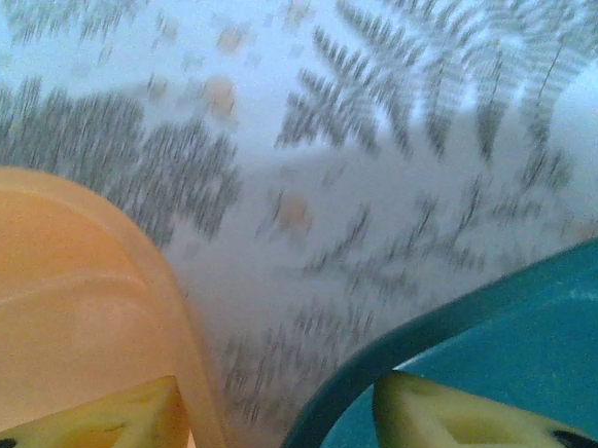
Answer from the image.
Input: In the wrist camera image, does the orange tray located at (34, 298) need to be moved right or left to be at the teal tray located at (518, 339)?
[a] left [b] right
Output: [b] right
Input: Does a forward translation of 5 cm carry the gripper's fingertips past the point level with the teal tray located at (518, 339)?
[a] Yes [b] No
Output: [a] Yes
